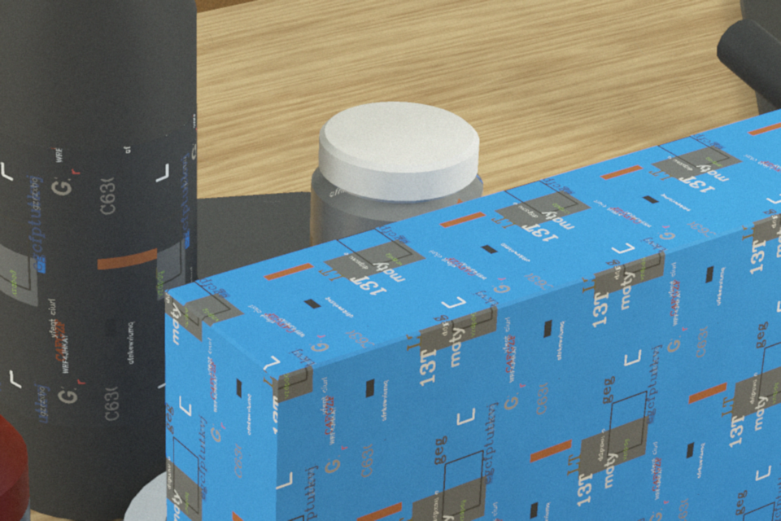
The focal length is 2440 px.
In this image, the depth of the point at [612, 235] is roughly 0.691 m.
Between the point at [448, 489] and the point at [158, 422], the greater distance from the camera belongs to the point at [158, 422].
In camera coordinates, the point at [428, 135] has a depth of 0.875 m.
The distance between the lens and the point at [303, 242] is 1.075 m.
